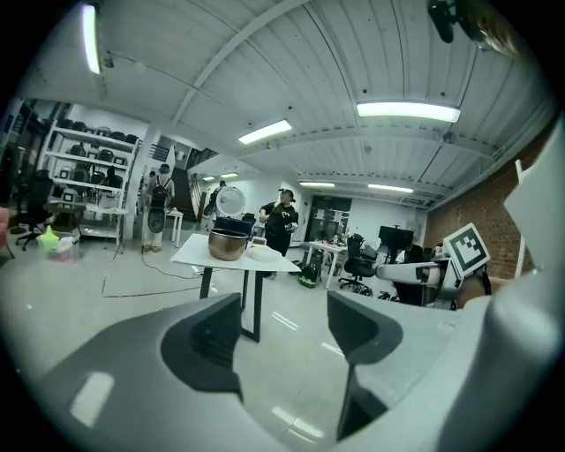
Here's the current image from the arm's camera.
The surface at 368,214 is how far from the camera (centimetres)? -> 448.2 centimetres
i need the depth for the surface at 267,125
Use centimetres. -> 179.7 centimetres
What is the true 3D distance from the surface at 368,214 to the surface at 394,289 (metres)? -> 2.886 metres
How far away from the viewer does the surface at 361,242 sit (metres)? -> 2.624 metres
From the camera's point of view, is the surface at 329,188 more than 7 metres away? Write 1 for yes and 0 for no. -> 0
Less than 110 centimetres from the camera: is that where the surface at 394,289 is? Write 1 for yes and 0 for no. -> 0
